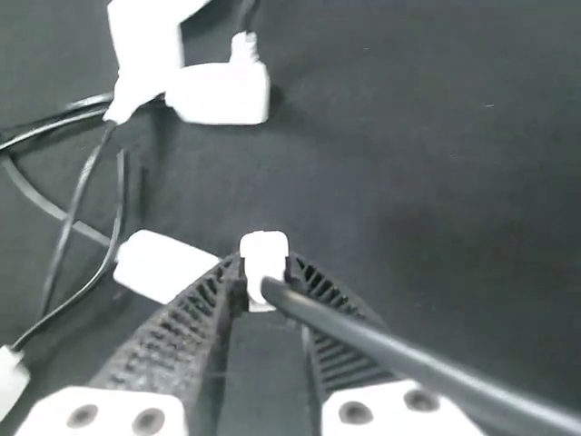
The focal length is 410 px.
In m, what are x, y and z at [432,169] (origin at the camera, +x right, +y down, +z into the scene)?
(0.080, -0.023, 0.224)

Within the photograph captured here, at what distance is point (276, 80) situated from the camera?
0.818ft

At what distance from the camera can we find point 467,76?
0.782 ft

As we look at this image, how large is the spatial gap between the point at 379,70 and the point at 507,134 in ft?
0.26

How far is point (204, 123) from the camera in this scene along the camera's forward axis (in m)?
0.24

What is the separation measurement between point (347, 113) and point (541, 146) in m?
0.10

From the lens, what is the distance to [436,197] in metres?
0.22

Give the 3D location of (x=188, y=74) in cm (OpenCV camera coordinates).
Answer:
(-5.5, -7.7, 23.3)

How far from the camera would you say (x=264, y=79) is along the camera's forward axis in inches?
8.78

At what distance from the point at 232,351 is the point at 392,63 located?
18.6cm

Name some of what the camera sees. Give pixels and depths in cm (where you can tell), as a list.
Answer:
- small white plug (264, 247): 13.0 cm
- black cord (389, 360)

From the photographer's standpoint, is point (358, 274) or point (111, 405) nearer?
point (111, 405)

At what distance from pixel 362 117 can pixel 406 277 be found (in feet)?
0.31

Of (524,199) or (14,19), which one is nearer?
(524,199)

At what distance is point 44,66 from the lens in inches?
10.53

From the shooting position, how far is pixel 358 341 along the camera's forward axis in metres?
0.09

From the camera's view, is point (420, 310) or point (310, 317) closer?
point (310, 317)

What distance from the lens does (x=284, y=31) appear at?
0.26m
